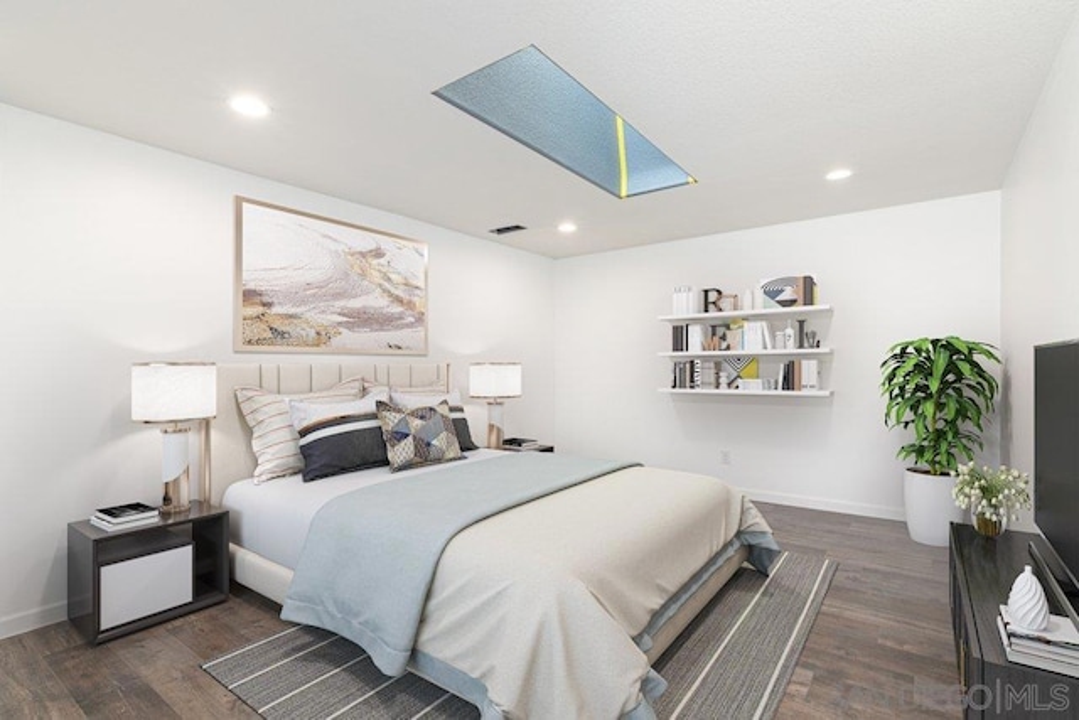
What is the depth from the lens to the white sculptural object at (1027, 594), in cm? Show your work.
Edge pixels: (1026, 565), (1034, 632)
Actual size parallel to the image plane ≈ 18.0 cm
Apparent size = √((1034 − 1026)² + (632 − 565)²) = 67 px
Focal length ≈ 530 px
Depth = focal length × actual size ÷ apparent size = 530 × 18.0 ÷ 67 = 142.4 cm
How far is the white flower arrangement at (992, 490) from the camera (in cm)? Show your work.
Edge pixels: (952, 494), (1030, 494)
Actual size parallel to the image plane ≈ 32.8 cm
Apparent size = 1030 − 952 = 78 px
Depth = focal length × actual size ÷ apparent size = 530 × 32.8 ÷ 78 = 222.9 cm
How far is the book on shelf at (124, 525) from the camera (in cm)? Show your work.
Edge pixels: (89, 522), (158, 521)
Actual size parallel to the image plane ≈ 31.5 cm
Apparent size = √((158 − 89)² + (522 − 521)²) = 69 px
Depth = focal length × actual size ÷ apparent size = 530 × 31.5 ÷ 69 = 242.0 cm
